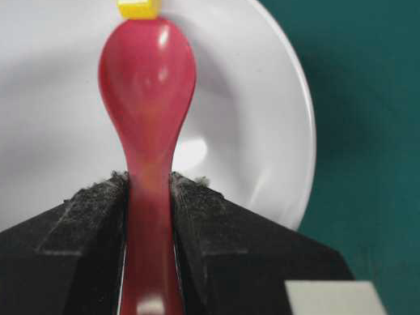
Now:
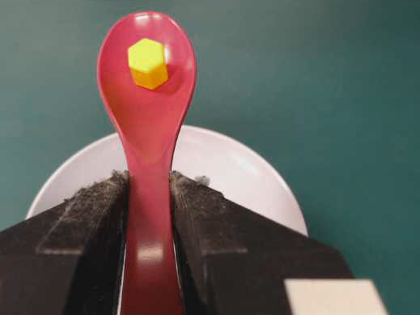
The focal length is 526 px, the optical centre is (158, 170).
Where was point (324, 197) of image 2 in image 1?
[341, 45]
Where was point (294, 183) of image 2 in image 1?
[302, 23]
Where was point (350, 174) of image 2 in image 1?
[381, 8]
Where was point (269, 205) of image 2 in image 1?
[262, 76]
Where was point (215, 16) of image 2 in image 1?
out of view
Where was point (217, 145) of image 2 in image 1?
out of view
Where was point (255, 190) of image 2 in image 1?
[244, 53]
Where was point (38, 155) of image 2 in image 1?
out of view
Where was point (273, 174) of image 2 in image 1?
[271, 32]
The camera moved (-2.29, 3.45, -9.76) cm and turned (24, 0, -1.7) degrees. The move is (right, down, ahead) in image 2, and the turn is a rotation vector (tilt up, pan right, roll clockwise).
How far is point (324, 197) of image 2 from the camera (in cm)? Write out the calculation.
Match in image 1: (341, 45)
Lens distortion: small
Without the rotation = (341, 45) rotated by (-24, 0, 1.7) degrees = (340, 274)
Disparity in y = 274 - 197 = 77 px
Pixels from centre = 274 - 170 = 104 px
Depth = (focal length * move down - pixels from centre * move ahead) / disparity = (526 * 3.45 - 104 * (-9.76)) / 77 = (1814.7 - (-1015.04)) / 77 = 2829.74 / 77 = 36.7 cm
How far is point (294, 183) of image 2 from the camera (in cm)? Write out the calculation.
Match in image 1: (302, 23)
Lens distortion: small
Without the rotation = (302, 23) rotated by (-24, 0, 1.7) degrees = (299, 252)
Disparity in y = 252 - 183 = 69 px
Pixels from centre = 252 - 170 = 82 px
Depth = (focal length * move down - pixels from centre * move ahead) / disparity = (526 * 3.45 - 82 * (-9.76)) / 69 = (1814.7 - (-800.32)) / 69 = 2615.02 / 69 = 37.9 cm
